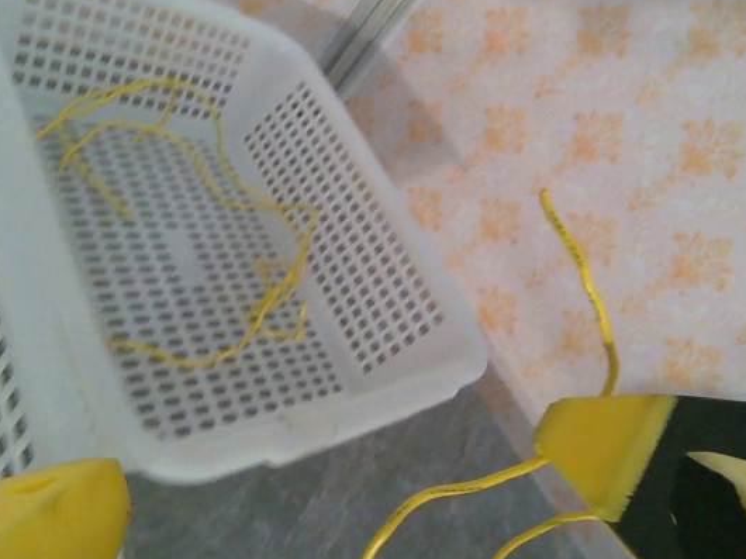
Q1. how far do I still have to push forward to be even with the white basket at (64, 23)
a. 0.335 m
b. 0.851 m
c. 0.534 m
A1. a

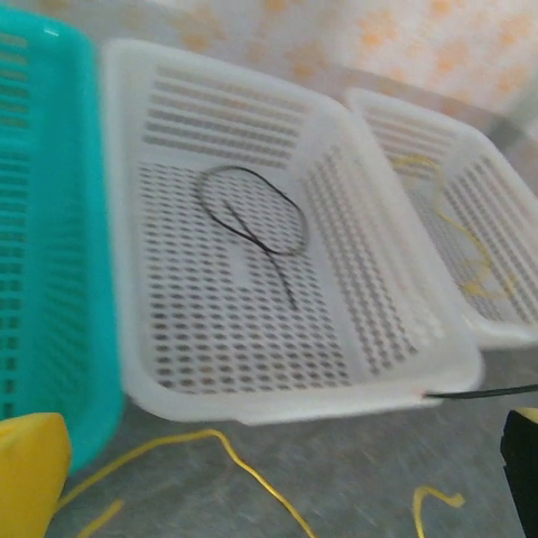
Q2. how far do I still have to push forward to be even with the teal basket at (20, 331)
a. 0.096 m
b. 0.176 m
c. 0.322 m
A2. b

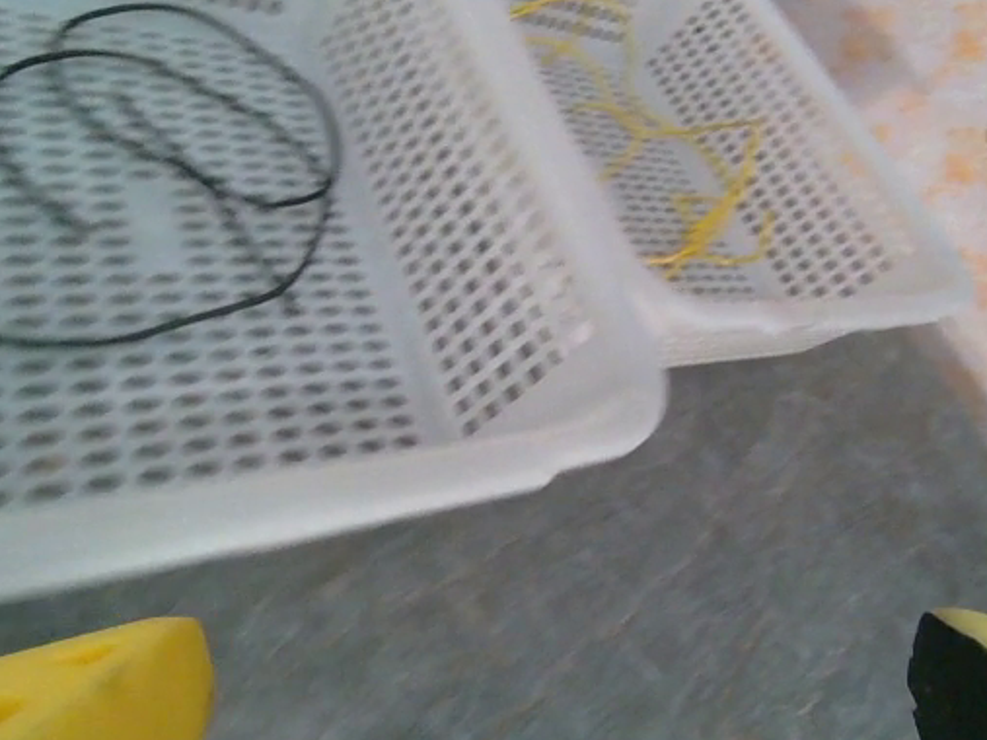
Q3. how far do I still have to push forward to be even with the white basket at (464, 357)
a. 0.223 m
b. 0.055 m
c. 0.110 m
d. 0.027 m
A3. a

